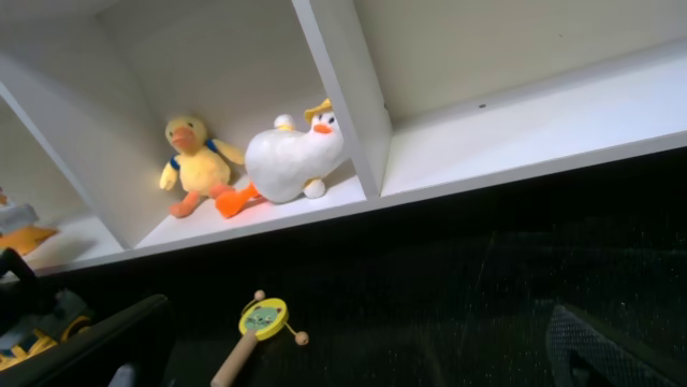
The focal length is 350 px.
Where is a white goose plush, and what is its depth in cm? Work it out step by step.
Pixel: (292, 157)
Edges: (265, 131), (289, 200)
Size in pixels = sqrt((289 - 265)**2 + (200 - 131)**2) = 73 px
Actual size ~ 7.6 cm
Depth = focal length * actual size / size in pixels = 350 * 7.6 / 73 = 36.4 cm
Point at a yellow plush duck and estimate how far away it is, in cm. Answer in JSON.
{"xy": [199, 165], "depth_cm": 45.9}
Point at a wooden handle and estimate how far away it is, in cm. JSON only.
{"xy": [230, 369], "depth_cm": 30.4}
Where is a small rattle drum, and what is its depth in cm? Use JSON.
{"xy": [265, 312], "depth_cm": 36.2}
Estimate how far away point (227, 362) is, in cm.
31.1
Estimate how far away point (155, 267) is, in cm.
57.3
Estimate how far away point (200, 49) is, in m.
0.46
